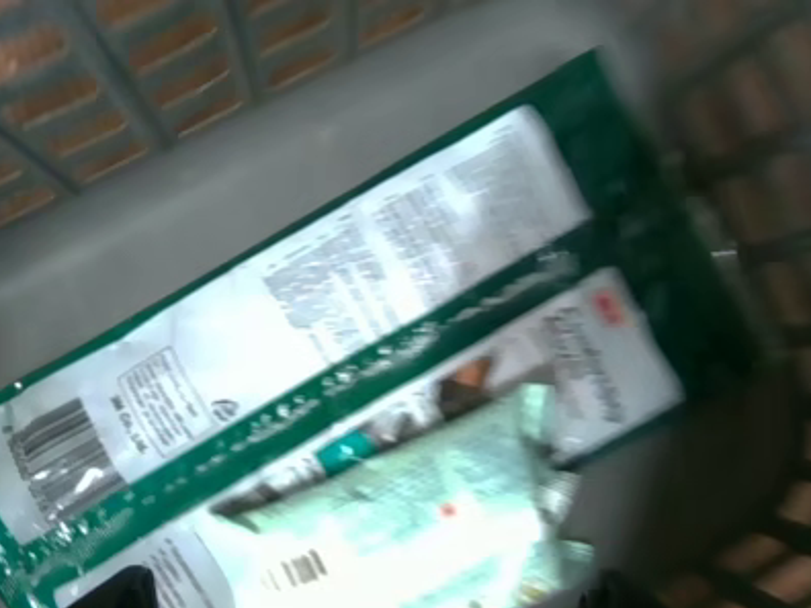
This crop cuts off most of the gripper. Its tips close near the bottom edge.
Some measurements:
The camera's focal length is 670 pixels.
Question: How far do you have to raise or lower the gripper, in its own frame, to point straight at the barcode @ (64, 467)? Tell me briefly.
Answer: Move 2.6 in down.

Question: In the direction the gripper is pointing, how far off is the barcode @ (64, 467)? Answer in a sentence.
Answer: The approach depth from the fingertips to the barcode @ (64, 467) is about 5.1 in.

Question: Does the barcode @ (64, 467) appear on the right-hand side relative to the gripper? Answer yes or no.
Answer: no

